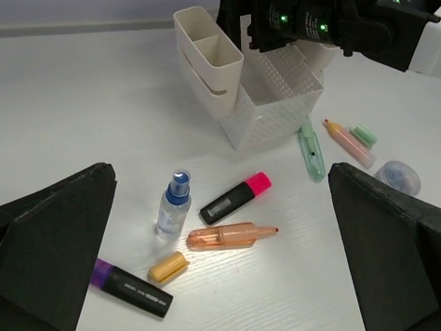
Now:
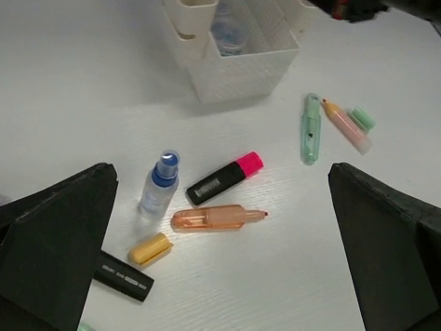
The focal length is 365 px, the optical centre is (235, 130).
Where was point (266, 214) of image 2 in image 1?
[277, 230]
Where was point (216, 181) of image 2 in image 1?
[227, 201]
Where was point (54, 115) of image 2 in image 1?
[75, 148]
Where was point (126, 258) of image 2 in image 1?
[145, 277]
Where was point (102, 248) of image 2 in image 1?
[123, 268]
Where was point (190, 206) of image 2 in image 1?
[204, 226]
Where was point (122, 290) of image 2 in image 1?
[143, 307]
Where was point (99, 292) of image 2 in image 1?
[121, 309]
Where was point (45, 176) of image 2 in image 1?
hidden
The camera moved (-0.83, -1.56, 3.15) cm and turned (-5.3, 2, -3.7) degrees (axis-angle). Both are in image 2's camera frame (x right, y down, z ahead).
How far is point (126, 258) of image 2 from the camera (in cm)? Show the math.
Same point in image 1: (145, 277)
Lens distortion: small
Without the rotation = (145, 277) rotated by (5.3, -2, 3.7) degrees = (126, 234)
Disparity in y = 234 − 258 = -24 px
Pixels from centre = 234 − 130 = 104 px
Depth = (focal length × move down − pixels from centre × move ahead) ÷ disparity = (365 × (-1.56) − 104 × 3.15) ÷ (-24) = (-569.4 − 327.6) ÷ (-24) = -897 ÷ (-24) = 37.4 cm
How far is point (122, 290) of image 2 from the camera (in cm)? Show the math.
Same point in image 1: (143, 307)
Lens distortion: small
Without the rotation = (143, 307) rotated by (5.3, -2, 3.7) degrees = (123, 262)
Disparity in y = 262 − 290 = -28 px
Pixels from centre = 262 − 130 = 132 px
Depth = (focal length × move down − pixels from centre × move ahead) ÷ disparity = (365 × (-1.56) − 132 × 3.15) ÷ (-28) = (-569.4 − 415.8) ÷ (-28) = -985.2 ÷ (-28) = 35.2 cm
